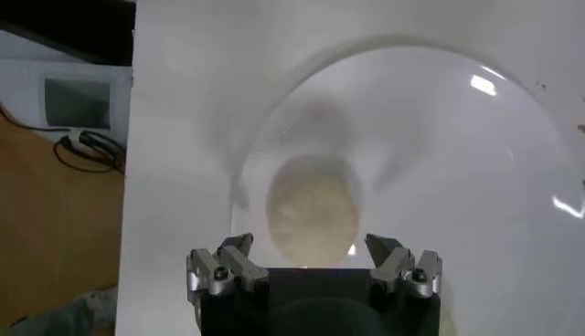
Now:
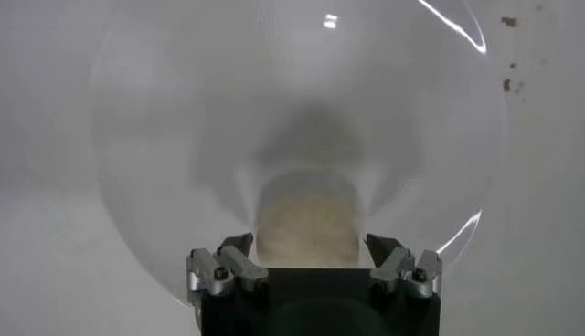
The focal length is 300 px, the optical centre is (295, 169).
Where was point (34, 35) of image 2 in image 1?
[185, 141]
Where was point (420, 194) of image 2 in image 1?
[504, 283]
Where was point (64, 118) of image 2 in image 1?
[202, 208]
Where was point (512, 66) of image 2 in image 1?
out of view
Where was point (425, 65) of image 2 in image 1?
[510, 170]
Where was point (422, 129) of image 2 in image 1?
[506, 225]
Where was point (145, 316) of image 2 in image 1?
out of view
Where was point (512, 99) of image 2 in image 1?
out of view
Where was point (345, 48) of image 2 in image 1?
[439, 154]
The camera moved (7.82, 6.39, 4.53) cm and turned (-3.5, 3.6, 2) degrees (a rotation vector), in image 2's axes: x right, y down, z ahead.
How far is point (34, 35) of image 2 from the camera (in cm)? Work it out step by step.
In image 1: (185, 141)
Lens distortion: small
Without the rotation = (185, 141) rotated by (3.5, -3.6, -2) degrees = (161, 126)
Shift in x = 161 − 34 = 127 px
Pixels from centre = 161 − 295 = -134 px
Depth = (focal length × move right − pixels from centre × move ahead) ÷ shift = (300 × 7.82 − (-134) × 4.53) ÷ 127 = (2346 − (-607.02)) ÷ 127 = 2953.02 ÷ 127 = 23.3 cm
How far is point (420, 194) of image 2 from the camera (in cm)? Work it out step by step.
In image 1: (504, 283)
Lens distortion: small
Without the rotation = (504, 283) rotated by (3.5, -3.6, -2) degrees = (477, 252)
Shift in y = 252 − 194 = 58 px
Pixels from centre = 252 − 169 = 83 px
Depth = (focal length × move down − pixels from centre × move ahead) ÷ shift = (300 × 6.39 − 83 × 4.53) ÷ 58 = (1917 − 375.99) ÷ 58 = 1541.01 ÷ 58 = 26.6 cm
